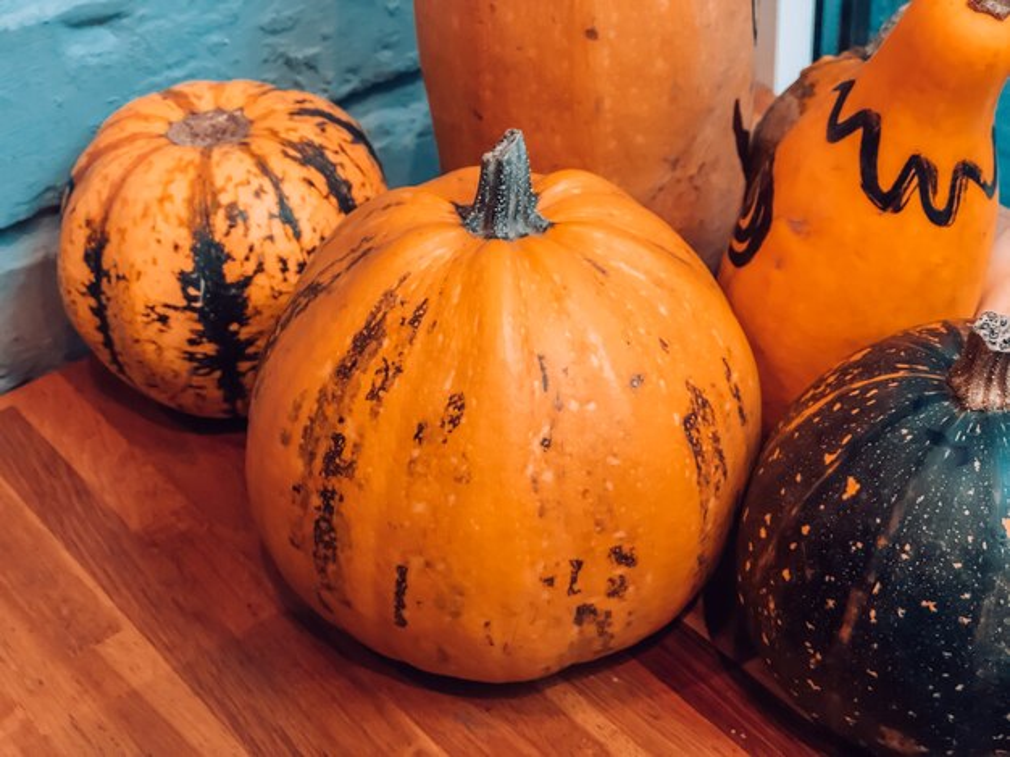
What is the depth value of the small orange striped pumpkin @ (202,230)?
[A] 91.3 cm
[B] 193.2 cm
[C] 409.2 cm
A
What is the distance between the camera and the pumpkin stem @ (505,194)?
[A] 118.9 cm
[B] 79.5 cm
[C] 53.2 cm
B
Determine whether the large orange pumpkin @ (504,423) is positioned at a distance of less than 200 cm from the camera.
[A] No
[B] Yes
B
